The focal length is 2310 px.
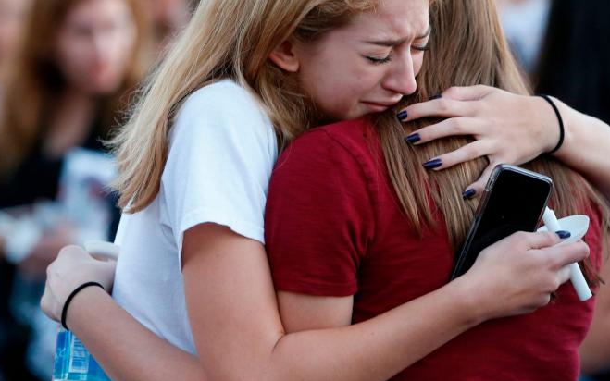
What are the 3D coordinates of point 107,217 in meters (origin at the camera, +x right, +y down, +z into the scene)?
(-0.67, 0.09, 7.88)

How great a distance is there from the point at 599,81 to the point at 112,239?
68.3 inches

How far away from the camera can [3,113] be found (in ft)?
28.1

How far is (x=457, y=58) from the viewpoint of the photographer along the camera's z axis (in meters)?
3.90

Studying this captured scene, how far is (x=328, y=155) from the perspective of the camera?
341 cm

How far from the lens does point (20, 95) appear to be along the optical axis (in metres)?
8.54

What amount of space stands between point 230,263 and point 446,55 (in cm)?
70

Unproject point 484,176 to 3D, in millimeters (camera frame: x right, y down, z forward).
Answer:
(283, -23, 3628)

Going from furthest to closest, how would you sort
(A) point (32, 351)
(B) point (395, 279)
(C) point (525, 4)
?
(C) point (525, 4)
(A) point (32, 351)
(B) point (395, 279)

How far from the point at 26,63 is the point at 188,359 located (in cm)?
511

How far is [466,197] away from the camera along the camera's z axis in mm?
3562

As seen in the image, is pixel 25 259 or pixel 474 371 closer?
pixel 474 371

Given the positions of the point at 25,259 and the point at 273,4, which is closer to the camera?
the point at 273,4

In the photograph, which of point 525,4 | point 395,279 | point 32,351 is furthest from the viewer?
point 525,4

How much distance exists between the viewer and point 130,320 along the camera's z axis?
12.2 ft

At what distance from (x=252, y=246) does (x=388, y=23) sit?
428mm

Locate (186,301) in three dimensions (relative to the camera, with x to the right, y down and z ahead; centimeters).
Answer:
(-18, 17, 349)

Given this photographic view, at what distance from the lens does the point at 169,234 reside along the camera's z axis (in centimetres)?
370

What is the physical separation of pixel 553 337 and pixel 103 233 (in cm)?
436

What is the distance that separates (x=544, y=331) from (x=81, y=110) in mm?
4992

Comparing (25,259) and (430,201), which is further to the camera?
(25,259)

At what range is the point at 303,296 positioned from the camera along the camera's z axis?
340cm

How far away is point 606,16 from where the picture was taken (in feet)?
19.2
